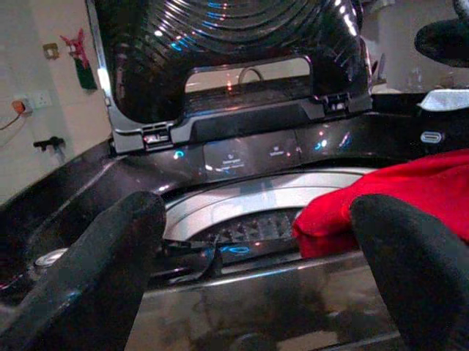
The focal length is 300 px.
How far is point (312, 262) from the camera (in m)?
0.15
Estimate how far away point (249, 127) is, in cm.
50.1
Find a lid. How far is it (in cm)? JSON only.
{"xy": [154, 43], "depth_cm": 44.7}
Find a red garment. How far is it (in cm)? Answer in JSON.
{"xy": [432, 183], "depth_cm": 18.4}
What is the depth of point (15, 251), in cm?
18.1
